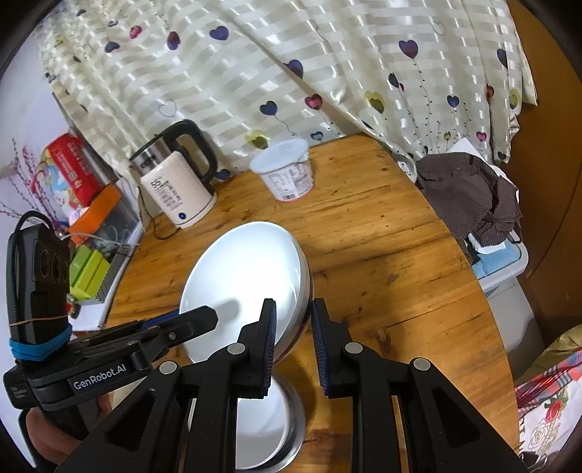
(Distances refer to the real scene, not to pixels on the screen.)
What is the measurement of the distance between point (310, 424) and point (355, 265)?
7.94 inches

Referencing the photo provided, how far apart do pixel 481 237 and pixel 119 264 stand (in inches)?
44.17

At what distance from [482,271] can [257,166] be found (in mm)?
645

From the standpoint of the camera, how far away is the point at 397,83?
1.335 feet

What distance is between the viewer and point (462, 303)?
0.19 m

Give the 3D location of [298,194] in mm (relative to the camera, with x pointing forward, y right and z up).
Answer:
(416, 15, 100)

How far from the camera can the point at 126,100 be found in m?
0.39

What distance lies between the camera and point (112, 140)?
47.3 centimetres

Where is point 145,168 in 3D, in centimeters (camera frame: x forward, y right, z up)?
(41.9, -33.9, 18.4)

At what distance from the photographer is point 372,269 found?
0.27 meters

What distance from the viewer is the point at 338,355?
7.6 centimetres

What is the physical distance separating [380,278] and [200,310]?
206 mm

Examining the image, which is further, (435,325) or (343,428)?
(435,325)

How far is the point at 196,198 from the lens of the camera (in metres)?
0.51

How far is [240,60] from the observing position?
0.42 metres

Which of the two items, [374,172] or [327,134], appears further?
[327,134]

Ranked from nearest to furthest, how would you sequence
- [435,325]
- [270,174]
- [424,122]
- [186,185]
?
[435,325], [270,174], [186,185], [424,122]
